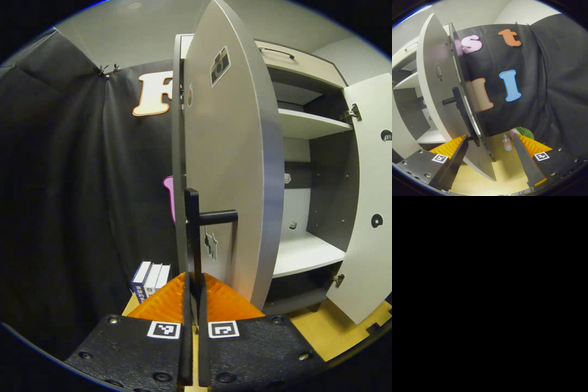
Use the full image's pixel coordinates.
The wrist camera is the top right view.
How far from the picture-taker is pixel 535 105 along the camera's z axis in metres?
0.638

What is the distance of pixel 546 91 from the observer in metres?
0.588

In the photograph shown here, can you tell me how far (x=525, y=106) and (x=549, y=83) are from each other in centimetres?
28.2

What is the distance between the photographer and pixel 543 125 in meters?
0.702

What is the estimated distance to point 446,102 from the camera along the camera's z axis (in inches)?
5.25

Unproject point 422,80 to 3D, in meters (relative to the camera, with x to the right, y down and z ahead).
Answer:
(-0.091, -0.027, 0.091)

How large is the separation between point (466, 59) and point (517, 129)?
67.0 cm

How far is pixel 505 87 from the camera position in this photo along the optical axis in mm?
595

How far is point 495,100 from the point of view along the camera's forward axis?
61.9 cm

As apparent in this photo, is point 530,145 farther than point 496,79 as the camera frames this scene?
No

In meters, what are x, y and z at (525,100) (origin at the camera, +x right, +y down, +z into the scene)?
(0.262, 0.019, 0.617)

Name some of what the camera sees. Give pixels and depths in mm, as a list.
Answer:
- small bottle (507, 143): 487 mm
- green striped ball (525, 132): 503 mm

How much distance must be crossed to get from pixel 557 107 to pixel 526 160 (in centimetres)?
64.4

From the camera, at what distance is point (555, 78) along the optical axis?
47.3cm

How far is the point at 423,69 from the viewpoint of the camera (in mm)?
89

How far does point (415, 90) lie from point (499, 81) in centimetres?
73.8

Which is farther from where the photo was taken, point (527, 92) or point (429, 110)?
point (527, 92)
